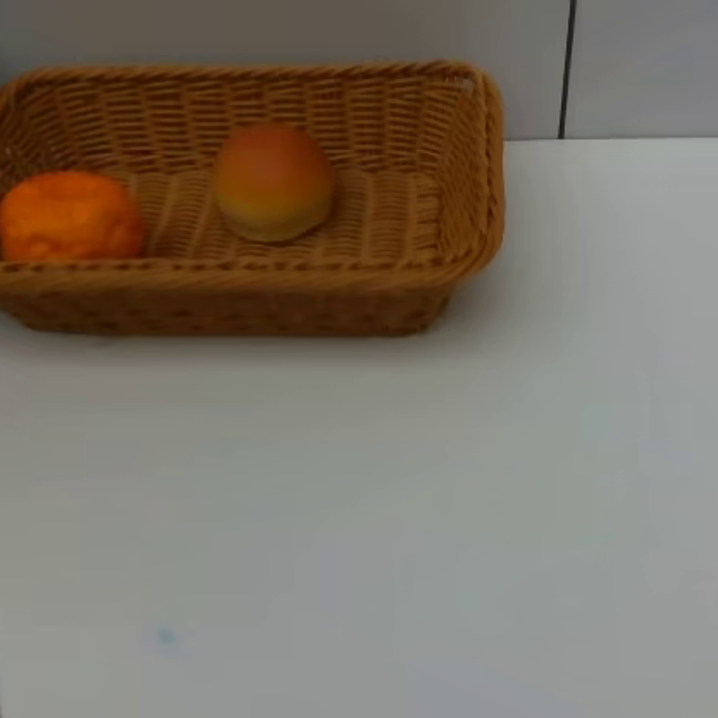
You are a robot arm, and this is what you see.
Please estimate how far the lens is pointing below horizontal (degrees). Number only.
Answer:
44
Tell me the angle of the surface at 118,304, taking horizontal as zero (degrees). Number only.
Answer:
62
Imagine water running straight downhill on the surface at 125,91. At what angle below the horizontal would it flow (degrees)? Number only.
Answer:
80
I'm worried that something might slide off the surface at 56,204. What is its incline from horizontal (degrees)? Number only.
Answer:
6
